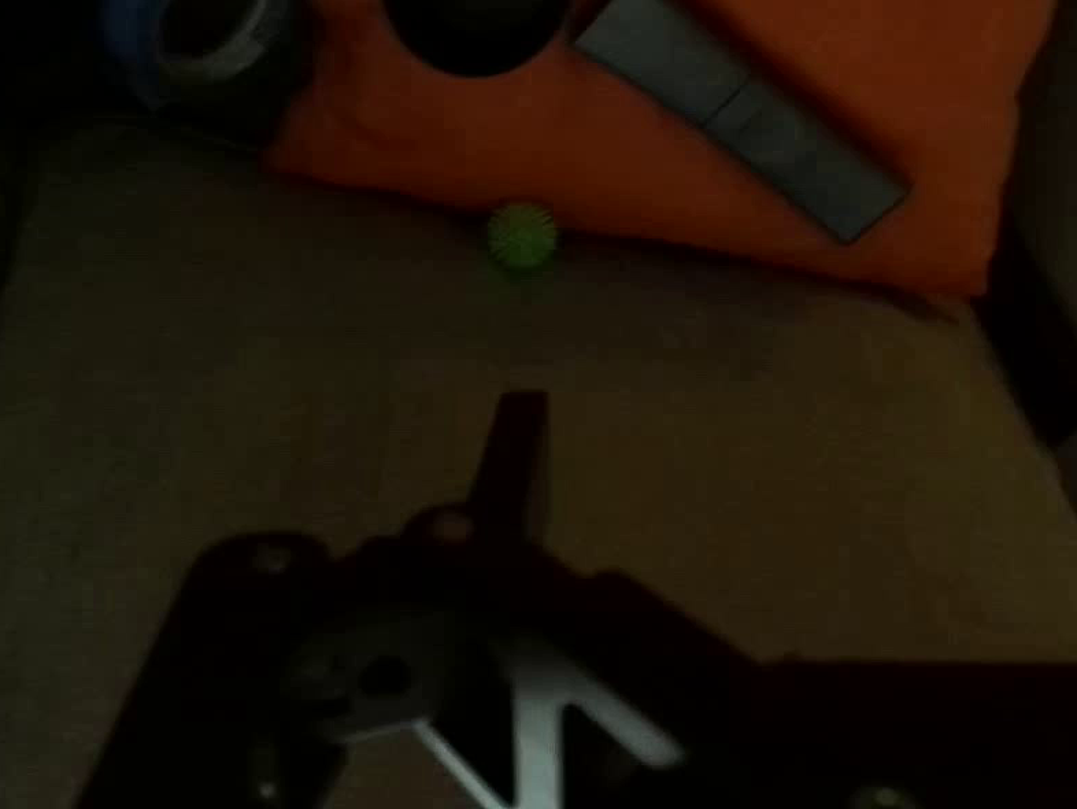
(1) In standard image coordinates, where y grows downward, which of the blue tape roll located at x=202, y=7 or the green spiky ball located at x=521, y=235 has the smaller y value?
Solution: the blue tape roll
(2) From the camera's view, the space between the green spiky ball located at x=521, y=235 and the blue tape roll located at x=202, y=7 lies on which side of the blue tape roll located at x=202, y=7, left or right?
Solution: right
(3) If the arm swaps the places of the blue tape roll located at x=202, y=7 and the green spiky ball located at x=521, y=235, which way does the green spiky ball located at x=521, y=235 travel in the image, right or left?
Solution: left
